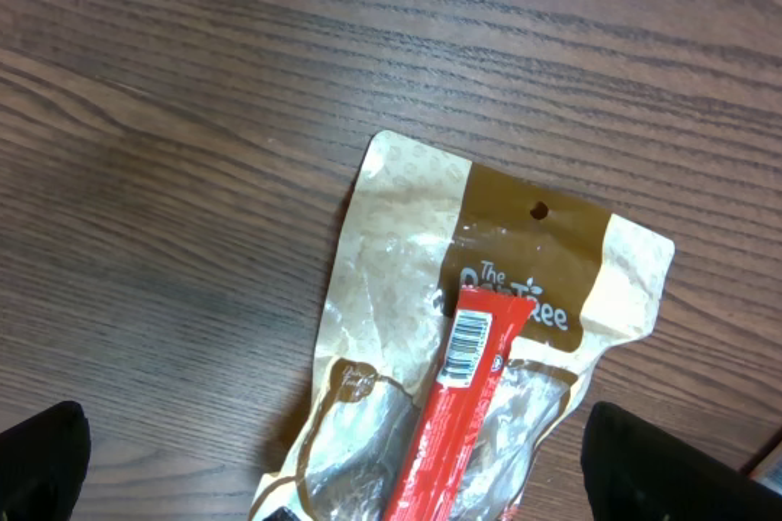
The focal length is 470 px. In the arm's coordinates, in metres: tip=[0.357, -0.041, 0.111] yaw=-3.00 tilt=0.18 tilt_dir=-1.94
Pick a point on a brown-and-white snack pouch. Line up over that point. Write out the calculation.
Brown-and-white snack pouch: pixel (451, 225)
Spot straight below the gripper: (304, 257)
Error right in the picture ≈ 0.061 m
Error up in the picture ≈ 0.017 m
Picture right, in the arm's axes = (cos(yaw), sin(yaw)) = (cos(-3.00), sin(-3.00)) = (-0.990, -0.141)
Picture up, in the arm's axes = (-sin(yaw), cos(yaw)) = (0.141, -0.990)
Move = error right × picture right + error up × picture up = 0.061 × (-0.990, -0.141) + 0.017 × (0.141, -0.990) = (-0.058, -0.025) m
Goal = tip + move = (0.357, -0.041) + (-0.058, -0.025) = (0.299, -0.066) m
Distance to move = √((-0.058)² + (-0.025)²) = 0.063 m
Lined up before moving (within 0.02 m)? 0.063 ≥ 0.02, so no
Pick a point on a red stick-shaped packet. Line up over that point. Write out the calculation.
Red stick-shaped packet: pixel (493, 313)
Spot straight below the gripper: (304, 257)
Error right in the picture ≈ 0.075 m
Error up in the picture ≈ -0.015 m
Picture right, in the arm's axes = (cos(yaw), sin(yaw)) = (cos(-3.00), sin(-3.00)) = (-0.990, -0.141)
Picture up, in the arm's axes = (-sin(yaw), cos(yaw)) = (0.141, -0.990)
Move = error right × picture right + error up × picture up = 0.075 × (-0.990, -0.141) + (-0.015) × (0.141, -0.990) = (-0.076, 0.004) m
Goal = tip + move = (0.357, -0.041) + (-0.076, 0.004) = (0.281, -0.037) m
Distance to move = √((-0.076)² + 0.004²) = 0.076 m
Lined up before moving (within 0.02 m)? 0.076 ≥ 0.02, so no
